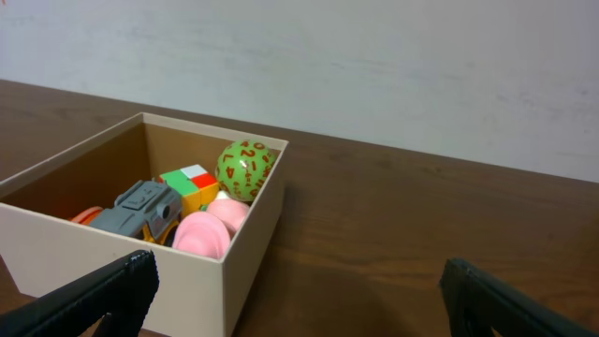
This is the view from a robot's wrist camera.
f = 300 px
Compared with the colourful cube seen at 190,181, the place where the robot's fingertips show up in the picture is lower.
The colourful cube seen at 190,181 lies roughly 0.268 metres from the fingertips.
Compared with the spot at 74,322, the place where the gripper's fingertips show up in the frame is higher.
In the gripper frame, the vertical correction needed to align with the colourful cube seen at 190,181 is 0.082 metres down.
